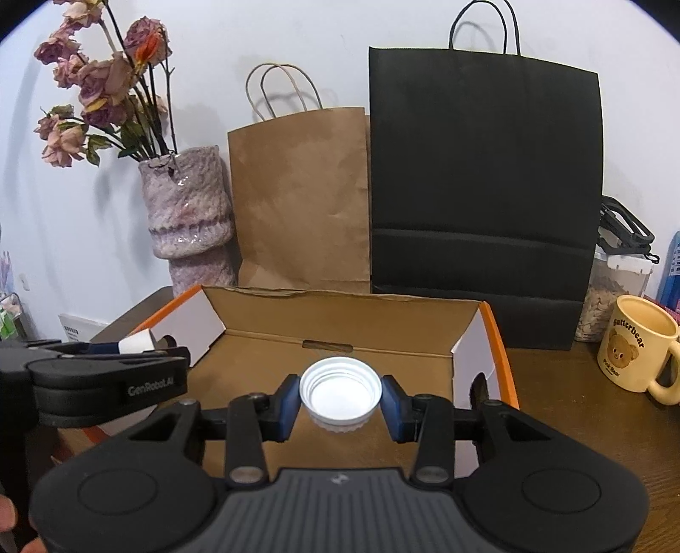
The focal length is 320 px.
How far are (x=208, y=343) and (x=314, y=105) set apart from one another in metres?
0.345

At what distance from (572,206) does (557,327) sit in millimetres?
139

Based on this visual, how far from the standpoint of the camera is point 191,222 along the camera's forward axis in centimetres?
38.0

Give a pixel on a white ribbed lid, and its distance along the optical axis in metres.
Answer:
(340, 391), 0.134 metres

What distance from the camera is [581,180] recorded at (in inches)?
9.10

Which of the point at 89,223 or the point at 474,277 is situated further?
the point at 89,223

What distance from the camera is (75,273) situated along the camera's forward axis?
0.704m

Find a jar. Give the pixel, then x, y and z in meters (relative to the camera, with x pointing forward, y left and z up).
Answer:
[612,297], at (0.279, -0.331, 0.011)

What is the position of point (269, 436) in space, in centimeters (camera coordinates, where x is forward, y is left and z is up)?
(9.0, 2.2, -4.0)

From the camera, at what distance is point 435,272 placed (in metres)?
0.326

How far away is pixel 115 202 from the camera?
1.778 ft

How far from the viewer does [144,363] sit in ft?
0.393

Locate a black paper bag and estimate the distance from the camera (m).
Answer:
(485, 183), 0.272 m

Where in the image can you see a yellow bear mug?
[636, 345]

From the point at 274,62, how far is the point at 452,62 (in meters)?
0.266

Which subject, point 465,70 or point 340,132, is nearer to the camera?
point 465,70

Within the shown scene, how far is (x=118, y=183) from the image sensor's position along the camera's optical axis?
1.694ft

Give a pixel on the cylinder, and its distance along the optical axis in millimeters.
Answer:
[135,343], 179 millimeters

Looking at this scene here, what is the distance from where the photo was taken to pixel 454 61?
0.741ft

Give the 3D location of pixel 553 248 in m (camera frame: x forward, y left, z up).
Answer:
(0.273, -0.223, 0.062)

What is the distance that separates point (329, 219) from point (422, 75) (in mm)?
202

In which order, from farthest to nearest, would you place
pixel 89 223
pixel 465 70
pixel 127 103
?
1. pixel 89 223
2. pixel 127 103
3. pixel 465 70
